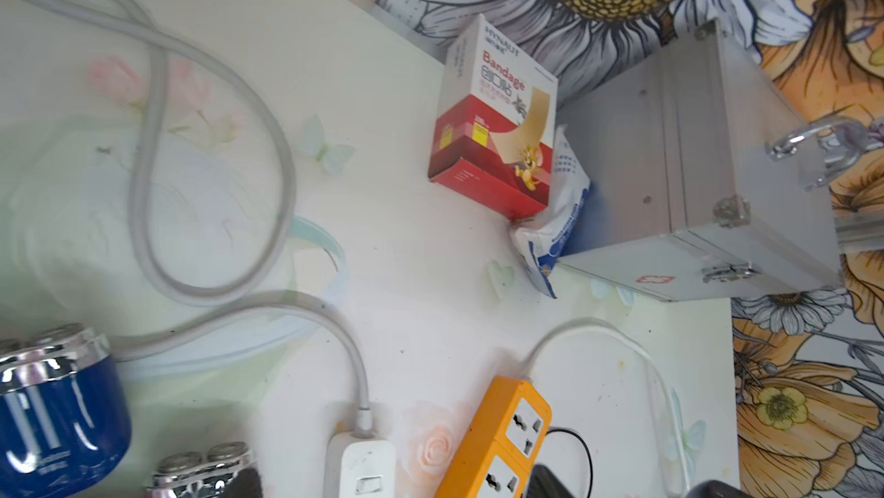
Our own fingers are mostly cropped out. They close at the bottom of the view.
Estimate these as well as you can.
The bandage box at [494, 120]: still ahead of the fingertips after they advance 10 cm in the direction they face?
yes
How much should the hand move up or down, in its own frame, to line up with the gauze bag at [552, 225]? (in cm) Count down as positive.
2.4
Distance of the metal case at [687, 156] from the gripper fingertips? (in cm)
33.1
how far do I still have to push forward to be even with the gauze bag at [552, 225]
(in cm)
25.4
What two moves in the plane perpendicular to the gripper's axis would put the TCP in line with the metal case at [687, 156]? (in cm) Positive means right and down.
[22.6, -3.5]
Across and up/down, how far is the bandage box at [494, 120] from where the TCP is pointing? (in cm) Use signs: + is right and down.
[8.2, -5.5]
